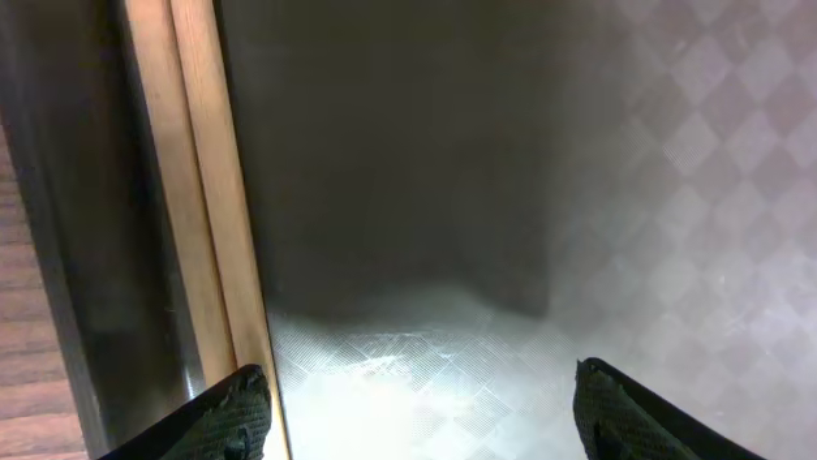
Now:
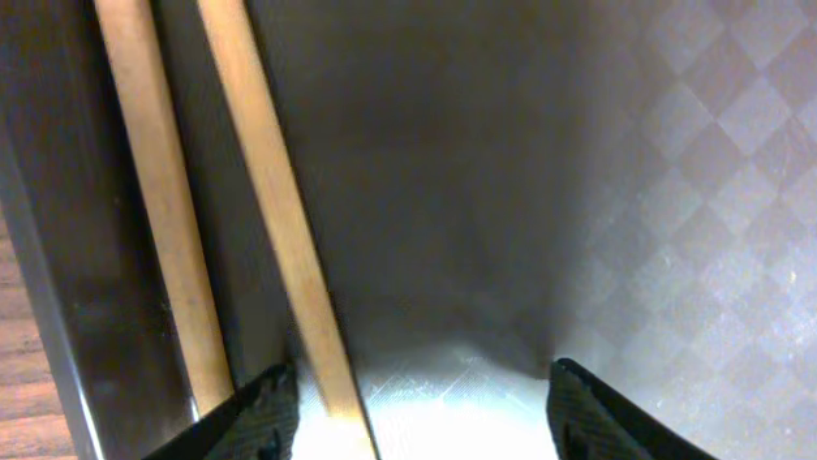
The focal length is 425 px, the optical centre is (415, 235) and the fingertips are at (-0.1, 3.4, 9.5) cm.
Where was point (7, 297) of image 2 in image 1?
[11, 300]
